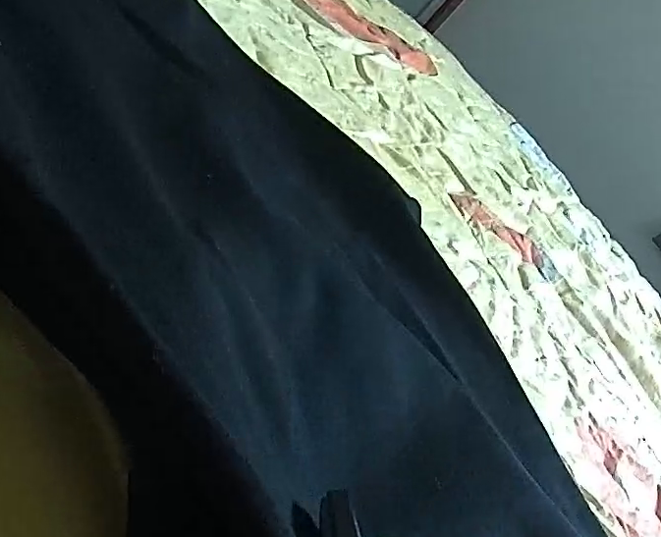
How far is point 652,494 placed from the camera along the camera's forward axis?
36.4cm

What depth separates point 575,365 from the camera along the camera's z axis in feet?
1.371

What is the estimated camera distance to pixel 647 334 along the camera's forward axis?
0.619 m

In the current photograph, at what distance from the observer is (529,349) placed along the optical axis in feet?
1.260

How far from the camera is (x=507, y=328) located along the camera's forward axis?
0.381 meters

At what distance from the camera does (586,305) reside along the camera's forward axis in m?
0.533

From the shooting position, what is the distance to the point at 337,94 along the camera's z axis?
0.471 metres

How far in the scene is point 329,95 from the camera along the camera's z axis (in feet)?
1.502

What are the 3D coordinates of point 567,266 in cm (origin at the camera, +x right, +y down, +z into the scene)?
(19.5, -0.4, 57.7)

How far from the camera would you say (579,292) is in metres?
0.553
